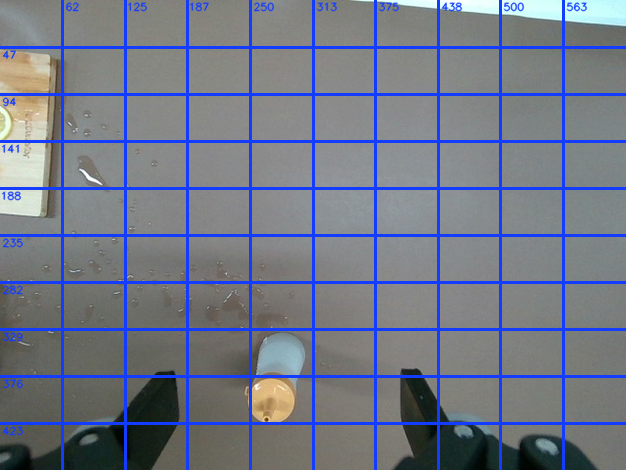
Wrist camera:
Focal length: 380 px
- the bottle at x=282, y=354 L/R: left
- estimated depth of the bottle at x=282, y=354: 502 mm
